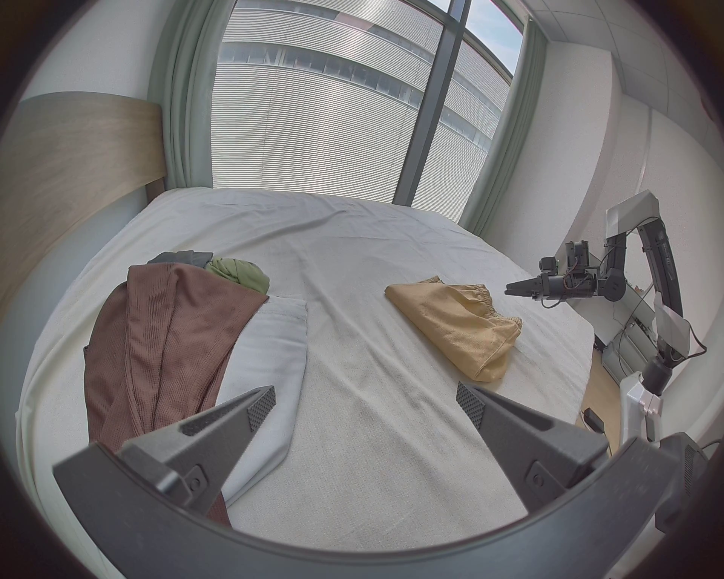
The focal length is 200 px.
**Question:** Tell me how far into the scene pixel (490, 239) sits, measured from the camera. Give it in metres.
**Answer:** From the viewpoint of this photo, pixel (490, 239) is 1.845 metres away.

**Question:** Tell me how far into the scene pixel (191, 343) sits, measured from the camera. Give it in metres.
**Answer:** From the viewpoint of this photo, pixel (191, 343) is 0.184 metres away.

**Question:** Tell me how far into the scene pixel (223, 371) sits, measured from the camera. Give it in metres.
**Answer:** From the viewpoint of this photo, pixel (223, 371) is 0.178 metres away.

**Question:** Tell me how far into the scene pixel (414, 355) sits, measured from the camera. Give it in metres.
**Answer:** From the viewpoint of this photo, pixel (414, 355) is 0.320 metres away.

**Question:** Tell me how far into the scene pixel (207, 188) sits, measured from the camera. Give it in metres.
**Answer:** From the viewpoint of this photo, pixel (207, 188) is 0.796 metres away.

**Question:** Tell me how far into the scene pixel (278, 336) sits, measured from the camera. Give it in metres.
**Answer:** From the viewpoint of this photo, pixel (278, 336) is 0.250 metres away.

